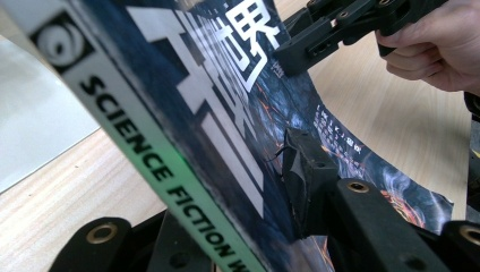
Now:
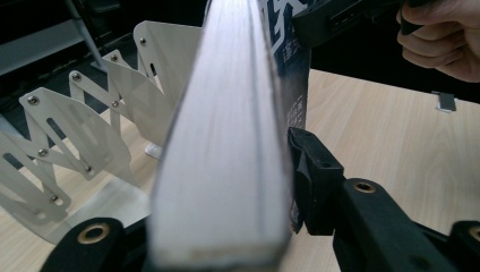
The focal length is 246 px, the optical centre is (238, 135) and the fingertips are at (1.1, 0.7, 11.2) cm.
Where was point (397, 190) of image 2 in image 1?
[376, 131]
